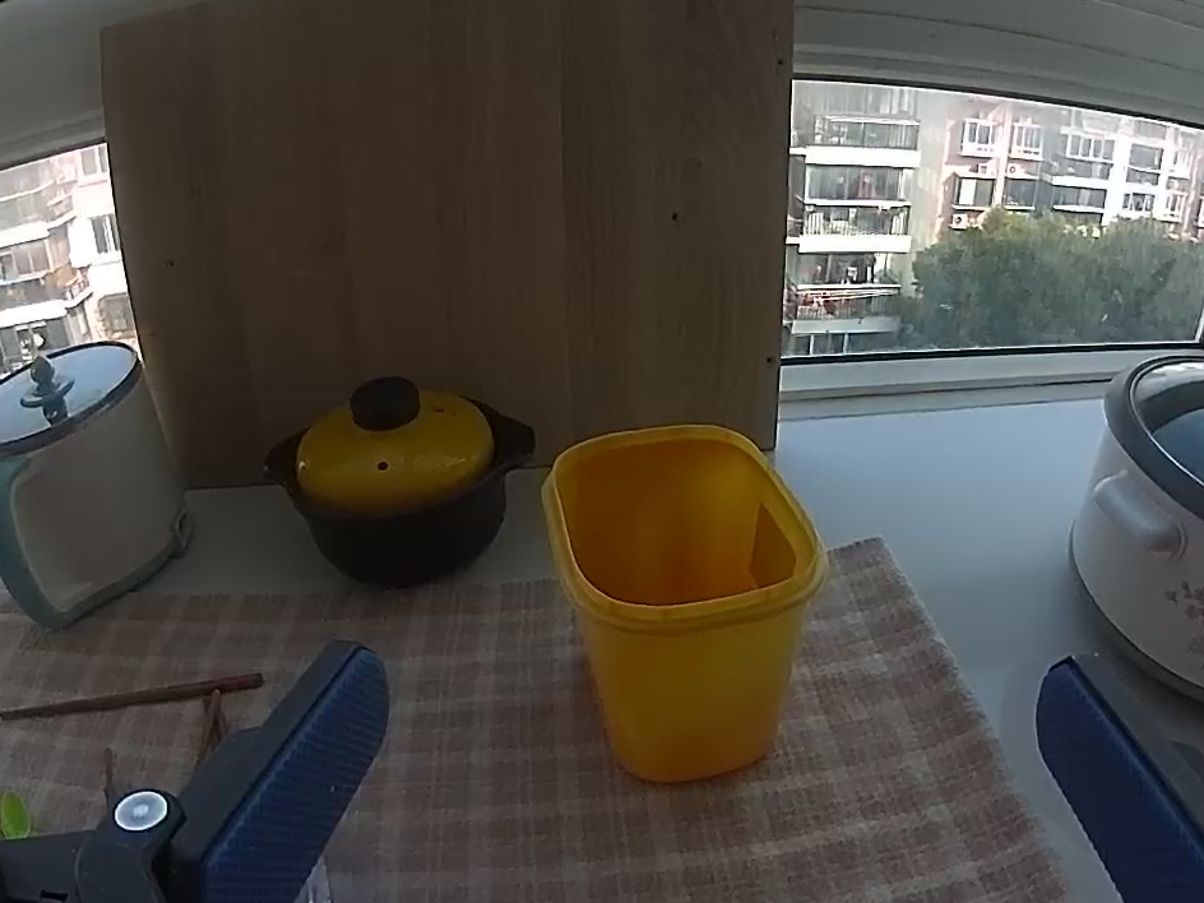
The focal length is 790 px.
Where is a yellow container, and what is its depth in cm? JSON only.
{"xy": [688, 560], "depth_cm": 46.0}
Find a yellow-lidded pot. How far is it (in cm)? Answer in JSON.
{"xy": [397, 445], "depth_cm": 49.2}
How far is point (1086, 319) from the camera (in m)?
0.825
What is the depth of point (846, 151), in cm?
68.8
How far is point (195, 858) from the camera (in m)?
0.060
